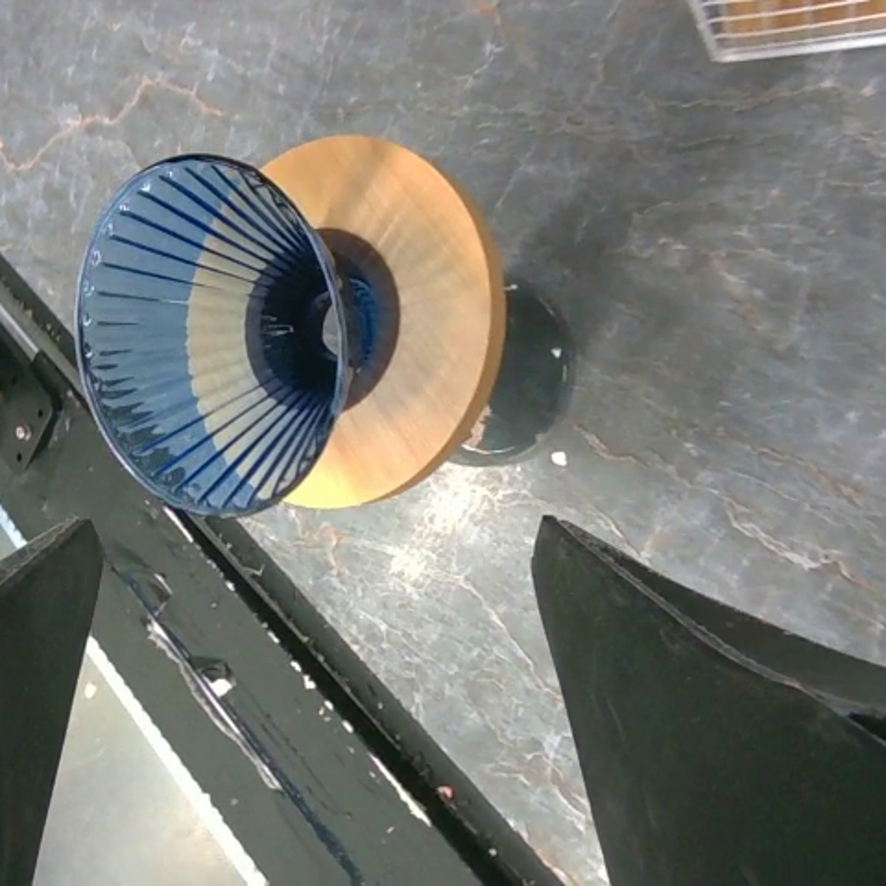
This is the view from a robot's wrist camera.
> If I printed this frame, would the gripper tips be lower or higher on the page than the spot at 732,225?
In the frame, the gripper tips appear lower than the spot at 732,225.
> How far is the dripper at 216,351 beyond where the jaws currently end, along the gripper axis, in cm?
10.4 cm or so.
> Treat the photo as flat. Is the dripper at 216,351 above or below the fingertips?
The dripper at 216,351 appears above the fingertips in the photo.
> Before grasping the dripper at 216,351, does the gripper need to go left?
Yes
